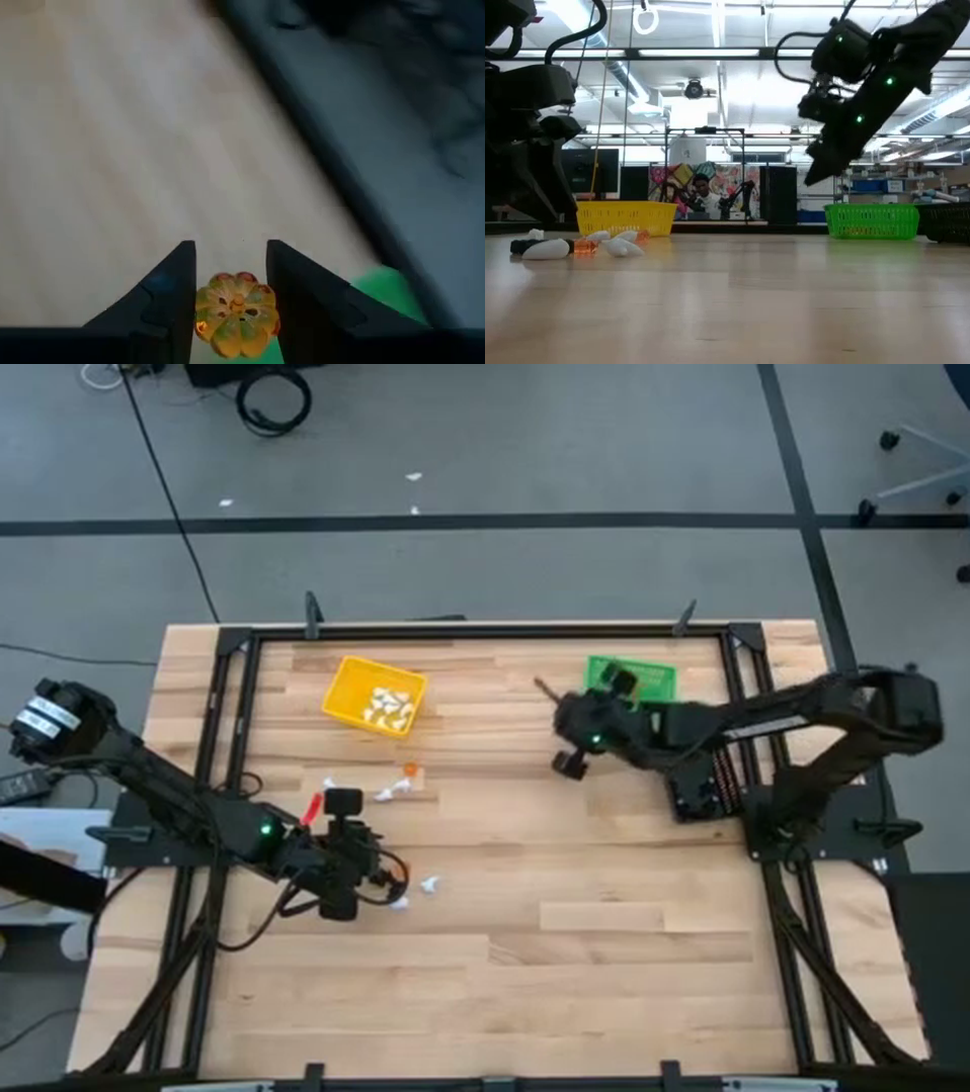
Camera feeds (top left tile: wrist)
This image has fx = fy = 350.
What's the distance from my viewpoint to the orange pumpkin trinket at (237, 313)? 8.4 cm
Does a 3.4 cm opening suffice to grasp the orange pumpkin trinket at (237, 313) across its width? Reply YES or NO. YES
